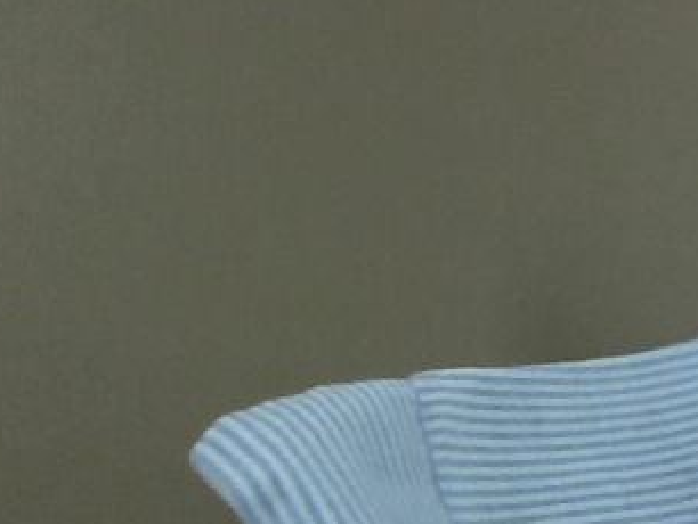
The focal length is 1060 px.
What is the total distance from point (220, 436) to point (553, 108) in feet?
0.390

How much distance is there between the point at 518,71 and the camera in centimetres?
25.1

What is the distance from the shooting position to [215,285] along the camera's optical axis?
237mm

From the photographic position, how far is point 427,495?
190 mm

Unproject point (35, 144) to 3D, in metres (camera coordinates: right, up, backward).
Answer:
(-0.073, 0.028, -0.252)

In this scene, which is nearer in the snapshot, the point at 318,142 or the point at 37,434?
the point at 37,434

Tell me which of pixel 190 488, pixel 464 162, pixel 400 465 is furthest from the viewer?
pixel 464 162

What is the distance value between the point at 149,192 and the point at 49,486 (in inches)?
2.69

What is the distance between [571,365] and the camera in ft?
0.700

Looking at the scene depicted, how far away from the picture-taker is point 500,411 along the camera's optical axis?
0.670 feet

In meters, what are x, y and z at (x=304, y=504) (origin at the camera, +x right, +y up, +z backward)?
(-0.007, -0.039, -0.170)

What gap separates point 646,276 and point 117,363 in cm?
11.7

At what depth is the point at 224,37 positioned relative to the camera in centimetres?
25.9

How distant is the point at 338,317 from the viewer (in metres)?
0.232

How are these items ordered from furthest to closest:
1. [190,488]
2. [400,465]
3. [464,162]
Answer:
[464,162] → [190,488] → [400,465]

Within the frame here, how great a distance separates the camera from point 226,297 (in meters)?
0.236

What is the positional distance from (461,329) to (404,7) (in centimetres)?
8.3

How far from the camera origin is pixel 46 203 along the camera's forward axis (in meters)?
0.247

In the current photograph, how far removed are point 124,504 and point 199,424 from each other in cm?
2.2

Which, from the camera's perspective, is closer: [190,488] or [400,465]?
[400,465]

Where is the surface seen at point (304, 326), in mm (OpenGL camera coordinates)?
(-10, -14, -232)

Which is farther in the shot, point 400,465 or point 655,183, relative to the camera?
point 655,183
